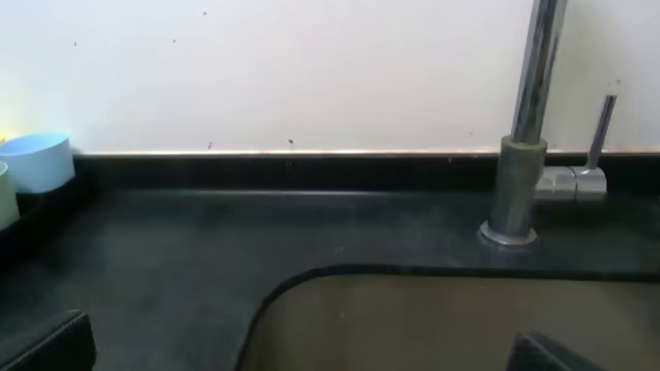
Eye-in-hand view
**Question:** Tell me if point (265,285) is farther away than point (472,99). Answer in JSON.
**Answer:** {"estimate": false}

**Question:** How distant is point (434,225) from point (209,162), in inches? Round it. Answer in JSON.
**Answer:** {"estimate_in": 10}

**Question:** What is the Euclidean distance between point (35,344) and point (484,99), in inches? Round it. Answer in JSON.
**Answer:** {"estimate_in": 18}

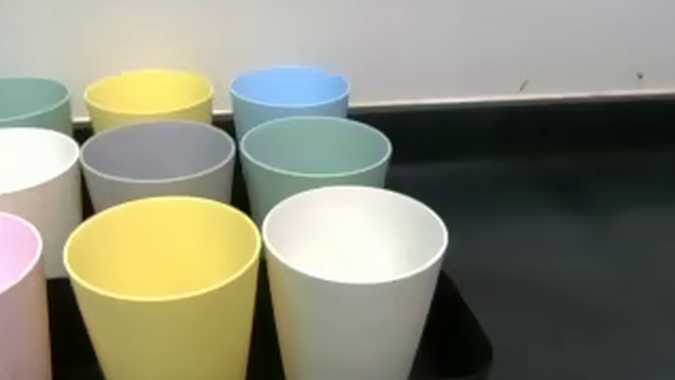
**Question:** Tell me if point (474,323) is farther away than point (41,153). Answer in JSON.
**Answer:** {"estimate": false}

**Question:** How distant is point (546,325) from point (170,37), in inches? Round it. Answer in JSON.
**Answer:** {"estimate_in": 12}

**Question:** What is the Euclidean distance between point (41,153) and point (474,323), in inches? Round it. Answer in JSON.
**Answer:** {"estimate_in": 9}

